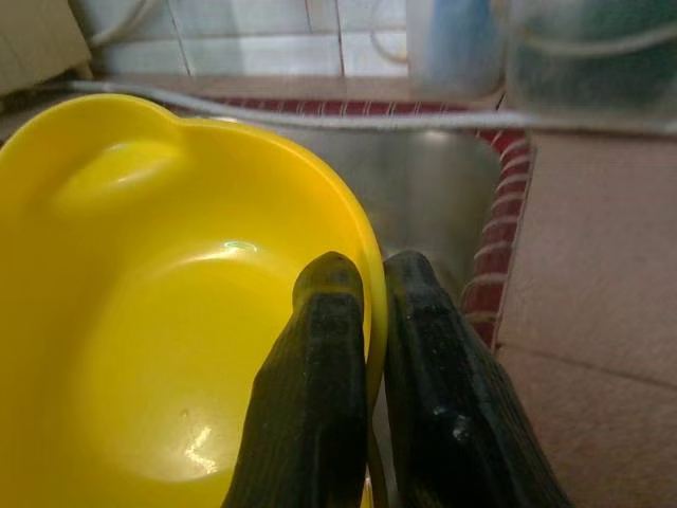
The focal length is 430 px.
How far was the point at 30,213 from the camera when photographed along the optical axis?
5.18 inches

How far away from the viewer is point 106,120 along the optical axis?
13.2cm

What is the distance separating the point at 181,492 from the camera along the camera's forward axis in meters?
0.117

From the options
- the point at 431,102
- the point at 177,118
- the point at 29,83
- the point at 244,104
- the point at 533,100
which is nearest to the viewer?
the point at 177,118

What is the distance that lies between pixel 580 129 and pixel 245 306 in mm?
208

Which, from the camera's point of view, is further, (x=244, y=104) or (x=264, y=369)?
(x=244, y=104)

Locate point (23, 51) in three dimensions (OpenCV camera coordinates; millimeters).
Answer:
(-305, -191, 414)

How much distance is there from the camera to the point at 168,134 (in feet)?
0.428

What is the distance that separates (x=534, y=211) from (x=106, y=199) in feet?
0.561

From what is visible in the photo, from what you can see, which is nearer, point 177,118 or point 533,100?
point 177,118

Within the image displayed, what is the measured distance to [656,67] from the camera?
0.204m

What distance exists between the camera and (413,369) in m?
0.064

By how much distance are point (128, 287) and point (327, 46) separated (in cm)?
31.3

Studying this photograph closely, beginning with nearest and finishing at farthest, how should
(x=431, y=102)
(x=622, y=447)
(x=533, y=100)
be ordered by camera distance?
1. (x=622, y=447)
2. (x=533, y=100)
3. (x=431, y=102)

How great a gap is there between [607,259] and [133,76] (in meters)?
0.507

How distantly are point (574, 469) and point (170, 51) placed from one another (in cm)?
50.6

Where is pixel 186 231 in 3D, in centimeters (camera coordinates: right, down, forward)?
(-5.2, -0.6, 14.8)

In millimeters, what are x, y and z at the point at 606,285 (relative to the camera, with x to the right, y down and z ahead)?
(95, 13, 148)

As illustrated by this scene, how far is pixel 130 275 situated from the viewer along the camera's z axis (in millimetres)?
150

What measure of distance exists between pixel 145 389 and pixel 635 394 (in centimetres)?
14.2

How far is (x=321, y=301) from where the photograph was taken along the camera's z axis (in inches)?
2.93

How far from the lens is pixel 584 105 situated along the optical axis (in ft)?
0.742

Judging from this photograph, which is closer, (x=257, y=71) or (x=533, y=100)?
(x=533, y=100)
